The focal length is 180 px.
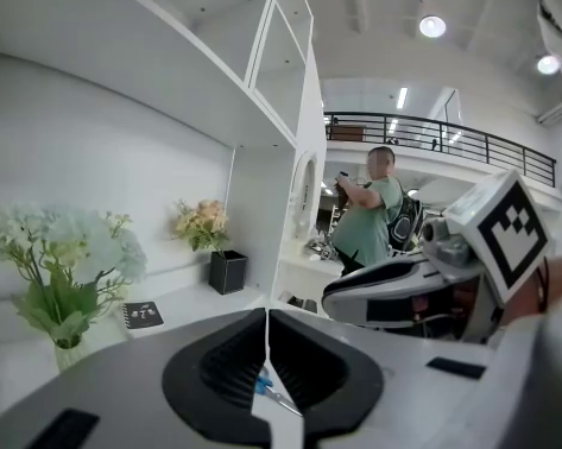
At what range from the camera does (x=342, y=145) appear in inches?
156.24

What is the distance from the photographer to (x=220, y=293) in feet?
1.72

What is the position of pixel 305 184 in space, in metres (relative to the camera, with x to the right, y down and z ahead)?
(0.232, -0.367, 1.629)

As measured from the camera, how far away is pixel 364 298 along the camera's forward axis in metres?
0.13

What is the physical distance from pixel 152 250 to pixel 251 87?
0.45 meters

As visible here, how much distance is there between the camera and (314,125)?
156.6 centimetres

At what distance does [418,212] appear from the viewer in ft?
3.87

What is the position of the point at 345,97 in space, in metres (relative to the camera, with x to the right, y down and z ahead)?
(1.903, -3.625, 4.422)

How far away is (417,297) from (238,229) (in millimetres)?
580

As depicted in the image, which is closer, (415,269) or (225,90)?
(415,269)

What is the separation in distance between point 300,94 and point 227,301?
0.70m

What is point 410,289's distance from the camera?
11.2 cm

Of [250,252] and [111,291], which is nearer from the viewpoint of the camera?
[111,291]

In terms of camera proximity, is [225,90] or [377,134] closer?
[225,90]

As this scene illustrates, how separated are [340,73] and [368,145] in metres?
2.33

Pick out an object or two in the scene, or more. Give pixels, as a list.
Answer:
- scissors [264, 385]

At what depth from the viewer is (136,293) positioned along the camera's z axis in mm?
353

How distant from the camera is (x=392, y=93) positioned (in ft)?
13.13
